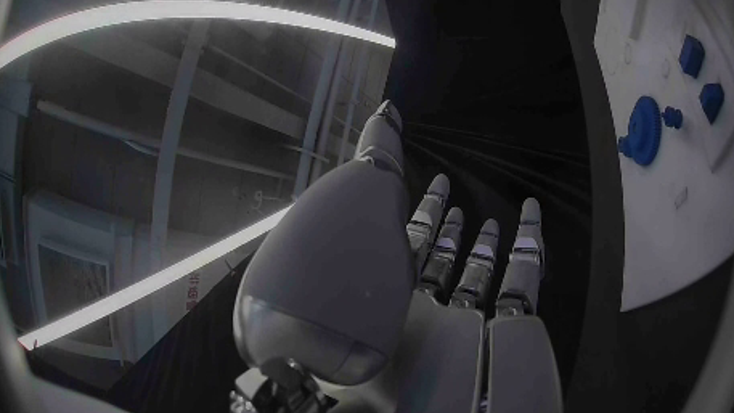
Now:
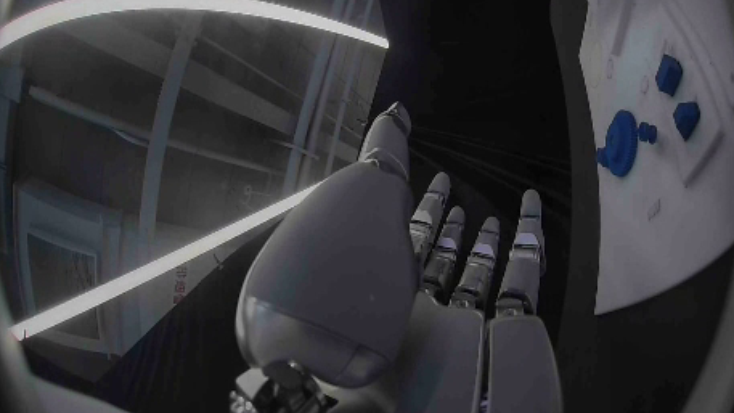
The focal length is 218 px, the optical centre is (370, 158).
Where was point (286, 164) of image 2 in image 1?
[296, 168]
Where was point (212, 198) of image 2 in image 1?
[223, 204]
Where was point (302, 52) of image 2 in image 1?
[309, 55]
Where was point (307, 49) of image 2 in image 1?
[314, 52]
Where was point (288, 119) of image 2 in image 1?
[297, 123]
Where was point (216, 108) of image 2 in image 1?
[224, 115]
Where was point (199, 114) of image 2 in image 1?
[208, 122]
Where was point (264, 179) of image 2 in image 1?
[274, 183]
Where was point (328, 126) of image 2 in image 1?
[337, 128]
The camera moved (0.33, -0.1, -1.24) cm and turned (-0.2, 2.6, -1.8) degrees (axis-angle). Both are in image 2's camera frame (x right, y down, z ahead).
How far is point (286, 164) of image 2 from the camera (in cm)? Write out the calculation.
Same point in image 1: (296, 168)
Lens distortion: small
With the camera's turn undone = (296, 168) rotated by (0.2, -2.6, 1.8) degrees = (285, 165)
Shift in x = 285 - 286 = -1 px, too small to triangulate
Estimated depth ≈ 272.4 cm
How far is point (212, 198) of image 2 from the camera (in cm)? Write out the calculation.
Same point in image 1: (223, 204)
Lens distortion: too large to triangulate
Estimated depth ≈ 213.3 cm
